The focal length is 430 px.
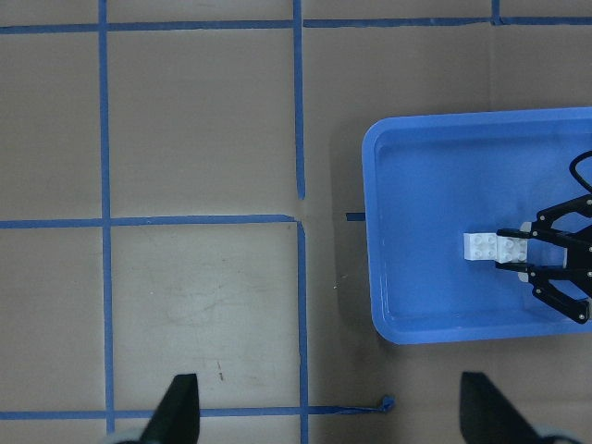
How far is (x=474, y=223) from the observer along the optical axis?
532 millimetres

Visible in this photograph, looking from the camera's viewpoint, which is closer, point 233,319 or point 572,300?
point 572,300

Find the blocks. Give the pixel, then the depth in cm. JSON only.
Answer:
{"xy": [488, 247], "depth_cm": 51.5}

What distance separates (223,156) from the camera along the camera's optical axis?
1.744 feet

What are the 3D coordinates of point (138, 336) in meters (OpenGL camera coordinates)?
(-0.198, -0.139, -0.530)

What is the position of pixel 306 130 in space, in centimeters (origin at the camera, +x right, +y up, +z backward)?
(1.0, 11.5, -53.3)

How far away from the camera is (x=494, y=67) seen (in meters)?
0.534

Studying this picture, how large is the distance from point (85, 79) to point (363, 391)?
517 millimetres

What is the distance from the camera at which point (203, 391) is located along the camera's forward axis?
0.530 metres

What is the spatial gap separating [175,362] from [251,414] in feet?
0.375

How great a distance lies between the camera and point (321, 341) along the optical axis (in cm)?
53.1

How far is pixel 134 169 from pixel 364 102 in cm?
29.7

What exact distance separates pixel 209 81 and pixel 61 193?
0.229 metres

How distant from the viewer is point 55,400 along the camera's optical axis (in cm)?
52.9

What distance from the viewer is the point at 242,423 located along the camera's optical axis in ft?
1.741

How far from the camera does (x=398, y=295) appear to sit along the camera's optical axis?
531 mm

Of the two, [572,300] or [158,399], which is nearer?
[572,300]
